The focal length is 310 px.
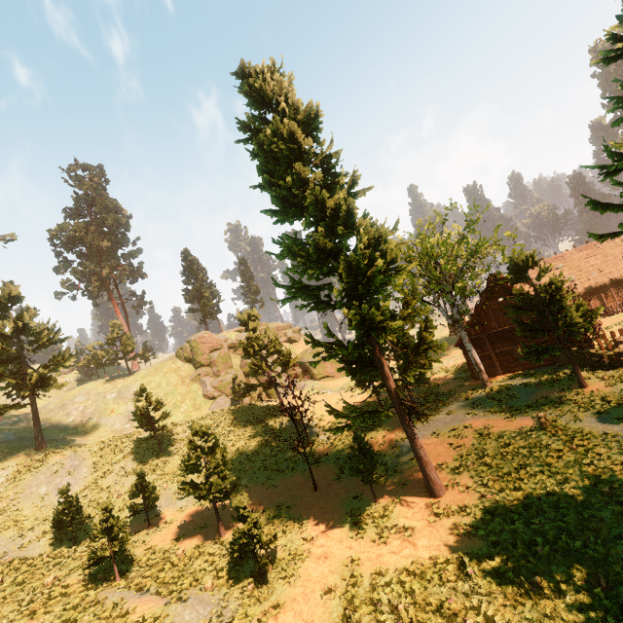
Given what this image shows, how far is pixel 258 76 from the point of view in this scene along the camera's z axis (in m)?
16.4

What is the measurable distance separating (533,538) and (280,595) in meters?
9.79

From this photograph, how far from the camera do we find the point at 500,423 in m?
18.1

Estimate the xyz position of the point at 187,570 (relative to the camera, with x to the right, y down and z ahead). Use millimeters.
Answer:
(-5843, 12212, 14664)

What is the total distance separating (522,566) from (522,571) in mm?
221

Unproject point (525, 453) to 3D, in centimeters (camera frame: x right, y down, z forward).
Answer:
(1025, 679, 1494)

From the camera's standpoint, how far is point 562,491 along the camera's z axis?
12219 millimetres

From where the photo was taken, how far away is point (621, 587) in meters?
8.48

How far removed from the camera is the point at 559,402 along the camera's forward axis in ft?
57.5

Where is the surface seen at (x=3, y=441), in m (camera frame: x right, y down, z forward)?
(-31.87, 13.44, 32.22)

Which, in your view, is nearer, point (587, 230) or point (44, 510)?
point (44, 510)

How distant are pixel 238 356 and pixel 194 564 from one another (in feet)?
108

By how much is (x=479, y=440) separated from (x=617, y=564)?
8.76m

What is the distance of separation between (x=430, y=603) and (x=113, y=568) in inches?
602

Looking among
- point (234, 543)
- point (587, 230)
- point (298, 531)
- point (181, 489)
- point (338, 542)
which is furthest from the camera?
point (587, 230)

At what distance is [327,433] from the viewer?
88.4ft

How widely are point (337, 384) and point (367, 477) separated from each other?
25.9 meters

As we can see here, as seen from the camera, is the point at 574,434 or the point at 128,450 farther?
the point at 128,450

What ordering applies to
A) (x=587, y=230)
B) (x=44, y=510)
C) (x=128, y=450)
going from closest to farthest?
(x=44, y=510) < (x=128, y=450) < (x=587, y=230)

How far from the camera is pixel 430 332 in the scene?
16438 millimetres

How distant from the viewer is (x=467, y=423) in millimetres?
19641

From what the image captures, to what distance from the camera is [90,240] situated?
182ft

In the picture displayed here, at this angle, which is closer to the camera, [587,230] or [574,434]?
[574,434]
